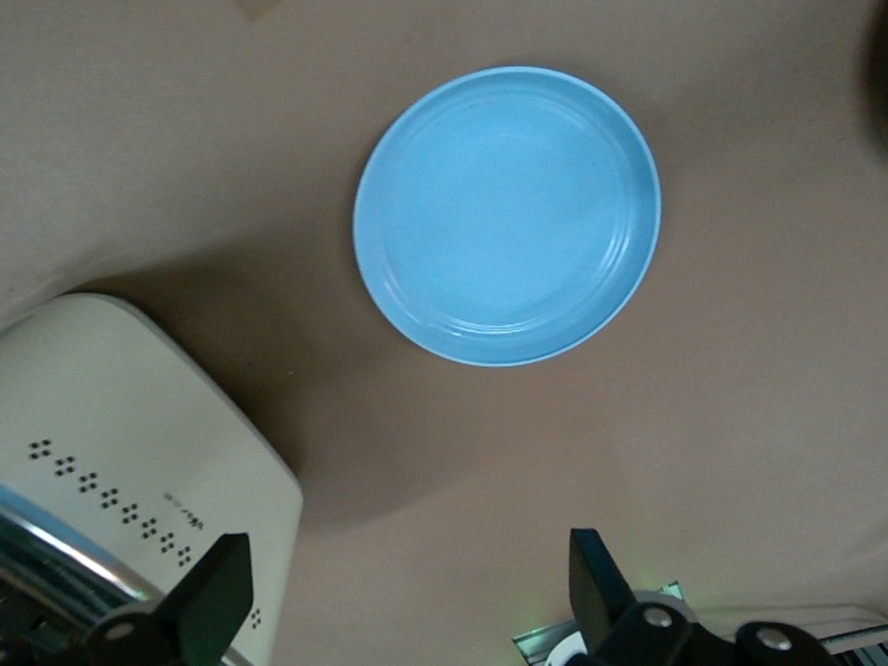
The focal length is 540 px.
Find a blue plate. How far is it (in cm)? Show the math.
Position in the image: (507, 204)
Opposite edges: (354, 216), (659, 216)
Span in pixels = 659 − 354 = 305 px
Physical span ≈ 19.8 cm
Distance from the camera = focal length × physical span ÷ span in pixels = 540 × 19.8 ÷ 305 = 35.1 cm
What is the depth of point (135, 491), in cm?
28.4
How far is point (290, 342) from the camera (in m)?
0.399
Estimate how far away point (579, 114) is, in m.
0.324
